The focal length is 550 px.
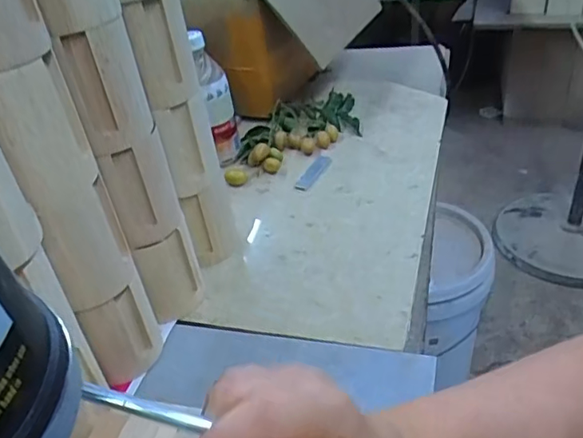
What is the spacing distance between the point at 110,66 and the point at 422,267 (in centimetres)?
37.0

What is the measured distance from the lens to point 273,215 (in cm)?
67.8

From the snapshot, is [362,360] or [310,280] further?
[310,280]

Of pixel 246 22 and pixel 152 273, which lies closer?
pixel 152 273

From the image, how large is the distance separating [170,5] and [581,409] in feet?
1.413

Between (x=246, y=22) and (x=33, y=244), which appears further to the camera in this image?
(x=246, y=22)

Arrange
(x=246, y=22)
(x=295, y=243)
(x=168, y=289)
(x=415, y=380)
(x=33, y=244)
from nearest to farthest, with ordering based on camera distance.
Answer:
(x=33, y=244), (x=415, y=380), (x=168, y=289), (x=295, y=243), (x=246, y=22)

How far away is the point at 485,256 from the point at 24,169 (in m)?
0.880

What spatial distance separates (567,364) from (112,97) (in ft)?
1.199

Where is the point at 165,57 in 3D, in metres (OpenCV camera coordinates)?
(-0.113, -0.145, 0.495)

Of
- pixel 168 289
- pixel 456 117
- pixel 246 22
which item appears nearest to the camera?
pixel 168 289

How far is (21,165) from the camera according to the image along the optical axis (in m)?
0.378

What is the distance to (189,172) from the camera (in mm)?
553

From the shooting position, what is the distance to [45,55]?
0.371 meters

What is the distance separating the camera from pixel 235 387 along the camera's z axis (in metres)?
0.244

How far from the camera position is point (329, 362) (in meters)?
0.502

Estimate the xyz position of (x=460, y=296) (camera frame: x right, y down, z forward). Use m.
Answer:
(0.306, 0.140, 1.002)

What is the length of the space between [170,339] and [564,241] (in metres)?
1.316

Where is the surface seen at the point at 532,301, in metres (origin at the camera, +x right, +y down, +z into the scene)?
(0.623, 0.214, 1.430)

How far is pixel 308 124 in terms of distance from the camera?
0.817 m

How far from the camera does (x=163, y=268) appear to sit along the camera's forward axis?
52.8 centimetres

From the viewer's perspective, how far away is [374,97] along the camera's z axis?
2.956ft

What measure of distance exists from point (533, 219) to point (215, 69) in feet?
3.999
